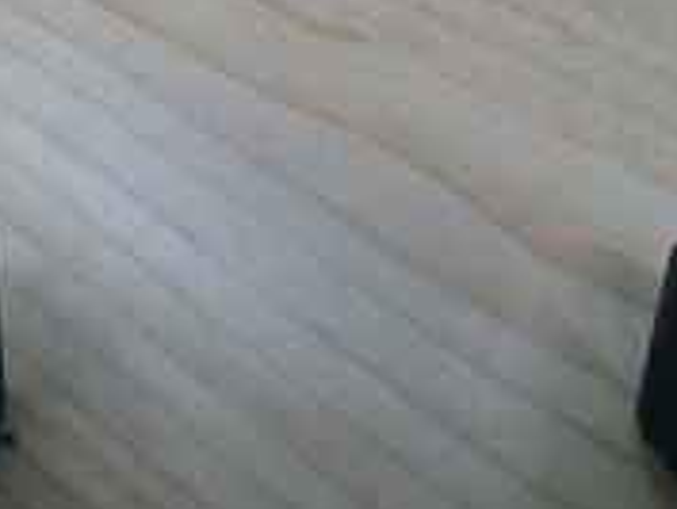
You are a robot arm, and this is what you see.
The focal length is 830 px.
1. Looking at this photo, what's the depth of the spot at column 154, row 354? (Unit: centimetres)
10.3 cm
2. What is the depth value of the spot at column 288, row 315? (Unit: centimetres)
10.7 cm
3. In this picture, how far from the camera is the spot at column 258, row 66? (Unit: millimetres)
126 mm
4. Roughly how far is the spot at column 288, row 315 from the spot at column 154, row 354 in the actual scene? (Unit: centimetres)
1.8 cm
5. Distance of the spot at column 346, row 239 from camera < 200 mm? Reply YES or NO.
YES
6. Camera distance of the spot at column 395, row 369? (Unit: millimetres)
105 mm
